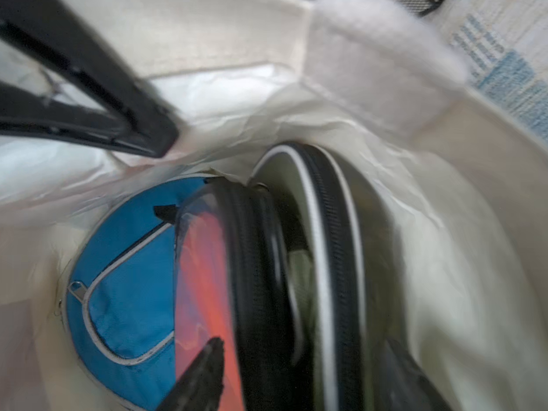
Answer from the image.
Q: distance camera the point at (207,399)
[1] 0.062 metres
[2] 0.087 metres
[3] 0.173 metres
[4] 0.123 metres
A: [2] 0.087 metres
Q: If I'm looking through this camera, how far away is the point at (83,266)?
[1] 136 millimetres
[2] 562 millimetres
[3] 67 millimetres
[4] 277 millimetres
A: [4] 277 millimetres
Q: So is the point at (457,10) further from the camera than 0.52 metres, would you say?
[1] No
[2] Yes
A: [1] No
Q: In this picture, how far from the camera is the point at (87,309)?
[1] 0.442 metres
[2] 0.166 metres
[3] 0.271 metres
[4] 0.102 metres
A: [3] 0.271 metres
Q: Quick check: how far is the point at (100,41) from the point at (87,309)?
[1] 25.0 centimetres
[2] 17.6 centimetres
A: [1] 25.0 centimetres
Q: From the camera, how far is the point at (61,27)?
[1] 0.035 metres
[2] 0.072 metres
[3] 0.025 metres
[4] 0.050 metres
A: [2] 0.072 metres
